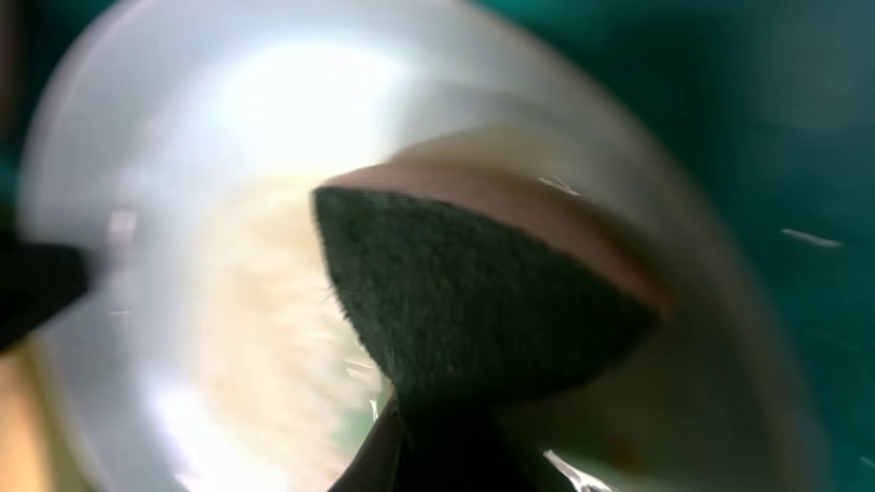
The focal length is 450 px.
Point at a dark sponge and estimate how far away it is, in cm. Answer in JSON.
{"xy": [490, 323], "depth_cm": 7.0}
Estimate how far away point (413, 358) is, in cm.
7.5
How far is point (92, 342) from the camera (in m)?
0.150
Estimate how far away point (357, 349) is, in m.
0.101
